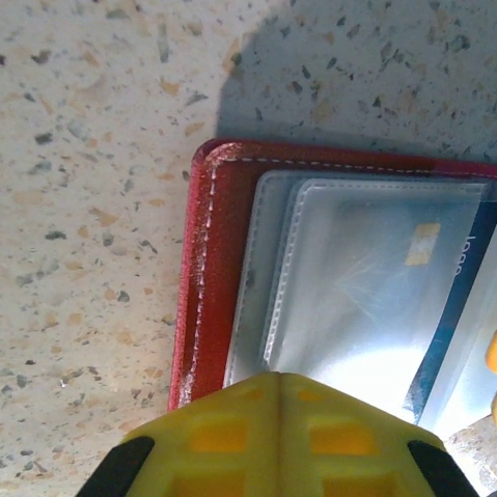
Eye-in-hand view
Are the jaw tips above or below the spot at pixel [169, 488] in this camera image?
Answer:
In the camera image, the jaw tips are above the spot at pixel [169, 488].
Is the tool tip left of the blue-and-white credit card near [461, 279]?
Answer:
yep
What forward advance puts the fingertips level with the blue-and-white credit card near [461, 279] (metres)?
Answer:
0.027 metres or so.
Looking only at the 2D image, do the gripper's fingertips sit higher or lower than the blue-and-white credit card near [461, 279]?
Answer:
The gripper's fingertips are lower in the 2D image.
